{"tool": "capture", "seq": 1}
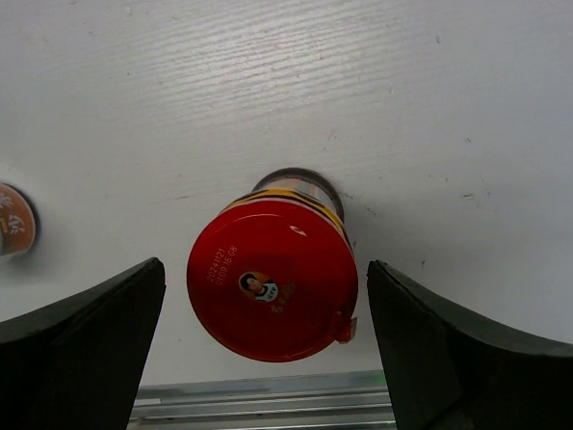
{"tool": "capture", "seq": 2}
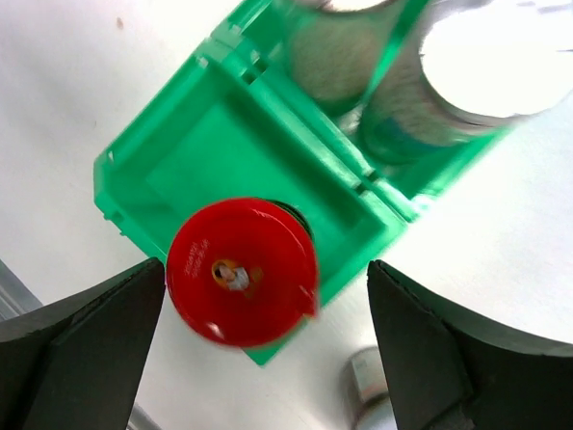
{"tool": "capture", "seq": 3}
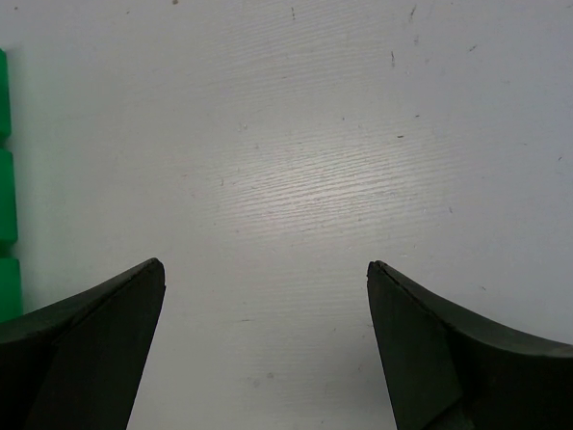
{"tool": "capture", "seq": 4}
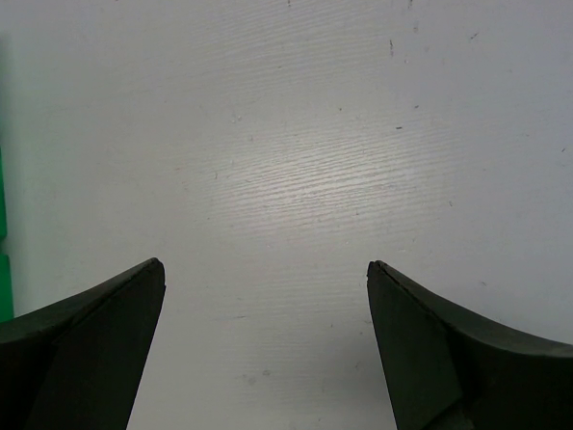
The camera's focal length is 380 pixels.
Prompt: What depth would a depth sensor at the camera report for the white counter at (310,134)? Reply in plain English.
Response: The distance from the camera to the white counter at (310,134) is 12.9 in.

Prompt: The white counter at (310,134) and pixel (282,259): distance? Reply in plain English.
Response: The white counter at (310,134) and pixel (282,259) are 4.3 in apart.

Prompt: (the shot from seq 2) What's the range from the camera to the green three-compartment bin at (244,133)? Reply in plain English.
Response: The camera is separated from the green three-compartment bin at (244,133) by 11.3 in.

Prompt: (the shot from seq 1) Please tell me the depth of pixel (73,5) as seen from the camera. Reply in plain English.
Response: Pixel (73,5) has a depth from the camera of 10.0 in.

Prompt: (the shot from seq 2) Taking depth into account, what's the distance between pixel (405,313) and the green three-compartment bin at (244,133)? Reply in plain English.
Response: The distance of pixel (405,313) from the green three-compartment bin at (244,133) is about 8.4 in.

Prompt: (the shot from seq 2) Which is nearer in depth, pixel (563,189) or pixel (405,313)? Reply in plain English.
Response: For pixel (563,189) versus pixel (405,313), closer to the camera is pixel (405,313).

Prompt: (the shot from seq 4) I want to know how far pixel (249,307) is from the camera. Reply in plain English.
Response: The camera sees pixel (249,307) at a depth of 12.9 in.

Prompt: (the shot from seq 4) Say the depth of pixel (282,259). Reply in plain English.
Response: The z-distance from the camera to pixel (282,259) is 12.8 in.

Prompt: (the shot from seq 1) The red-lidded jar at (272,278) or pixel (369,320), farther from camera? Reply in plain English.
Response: Between the red-lidded jar at (272,278) and pixel (369,320), the object deeper in the scene is pixel (369,320).

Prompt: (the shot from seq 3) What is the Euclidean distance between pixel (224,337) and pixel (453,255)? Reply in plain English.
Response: The real-world distance between pixel (224,337) and pixel (453,255) is approximately 8.2 in.

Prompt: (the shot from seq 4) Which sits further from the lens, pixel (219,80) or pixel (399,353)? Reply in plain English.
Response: When pixel (399,353) and pixel (219,80) are compared by camera distance, the farther is pixel (219,80).

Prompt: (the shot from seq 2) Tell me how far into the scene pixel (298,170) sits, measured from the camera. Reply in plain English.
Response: The range from the camera to pixel (298,170) is 11.2 in.

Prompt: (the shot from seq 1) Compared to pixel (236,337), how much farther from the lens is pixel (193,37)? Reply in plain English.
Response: The front-to-back separation from pixel (236,337) back to pixel (193,37) is 4.1 in.

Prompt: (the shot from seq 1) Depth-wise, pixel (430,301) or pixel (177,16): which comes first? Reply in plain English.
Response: The nearer to the camera, of pixel (430,301) and pixel (177,16), is pixel (430,301).

